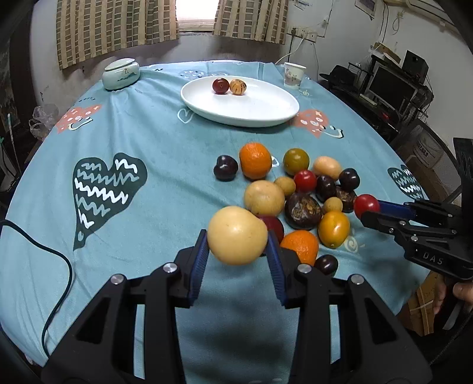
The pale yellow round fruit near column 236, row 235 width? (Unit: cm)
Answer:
About 3.8cm, judging by the image.
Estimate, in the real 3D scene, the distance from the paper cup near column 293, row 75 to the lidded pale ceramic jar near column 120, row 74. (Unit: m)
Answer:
Approximately 0.541m.
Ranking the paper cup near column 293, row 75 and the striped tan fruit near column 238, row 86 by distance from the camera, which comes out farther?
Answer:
That would be the paper cup.
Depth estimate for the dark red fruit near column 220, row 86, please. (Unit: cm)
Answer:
Its depth is about 37.5cm.
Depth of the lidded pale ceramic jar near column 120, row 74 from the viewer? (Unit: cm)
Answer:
Looks like 39.3cm.
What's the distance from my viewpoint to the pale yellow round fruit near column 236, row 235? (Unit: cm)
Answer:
Close to 10.3cm.
